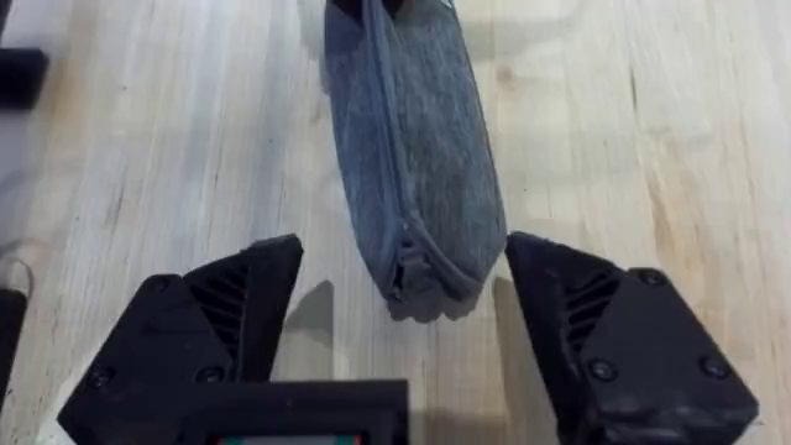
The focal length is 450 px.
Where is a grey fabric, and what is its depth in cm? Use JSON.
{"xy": [408, 115], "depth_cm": 21.4}
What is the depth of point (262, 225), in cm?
28.4
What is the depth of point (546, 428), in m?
0.245
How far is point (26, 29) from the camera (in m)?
0.334
